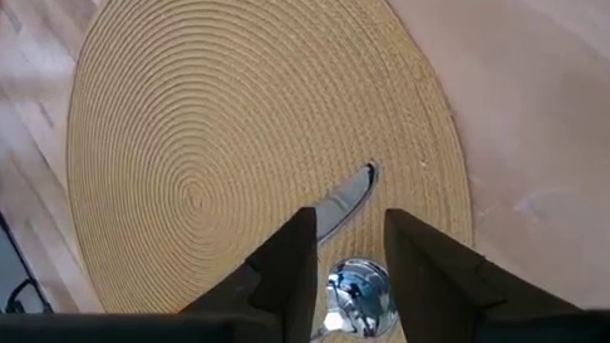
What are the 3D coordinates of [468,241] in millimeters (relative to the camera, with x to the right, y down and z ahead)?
(77, 33, 191)

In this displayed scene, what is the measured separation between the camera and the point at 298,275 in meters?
0.070

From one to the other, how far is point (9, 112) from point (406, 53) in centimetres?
46.3

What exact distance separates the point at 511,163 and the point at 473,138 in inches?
0.76

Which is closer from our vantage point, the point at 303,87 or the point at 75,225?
the point at 303,87

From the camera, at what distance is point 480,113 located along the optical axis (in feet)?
0.595

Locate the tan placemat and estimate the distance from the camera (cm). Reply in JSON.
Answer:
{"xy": [231, 132], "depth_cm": 26.9}

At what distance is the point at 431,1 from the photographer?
187 millimetres

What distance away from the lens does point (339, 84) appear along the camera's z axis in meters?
0.219

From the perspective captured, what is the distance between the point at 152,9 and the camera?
0.301 meters

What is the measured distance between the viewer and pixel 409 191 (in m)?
0.204

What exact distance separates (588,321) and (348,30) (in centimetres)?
19.5

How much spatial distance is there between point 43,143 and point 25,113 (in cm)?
4.8

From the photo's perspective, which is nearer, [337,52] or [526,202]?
[526,202]

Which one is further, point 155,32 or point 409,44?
point 155,32

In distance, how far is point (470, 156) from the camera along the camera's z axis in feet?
0.611

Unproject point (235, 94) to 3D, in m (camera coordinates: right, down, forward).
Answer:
(-0.044, -0.049, 0.263)

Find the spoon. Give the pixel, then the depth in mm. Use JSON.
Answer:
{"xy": [357, 295], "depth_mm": 207}

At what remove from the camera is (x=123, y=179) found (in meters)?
0.346
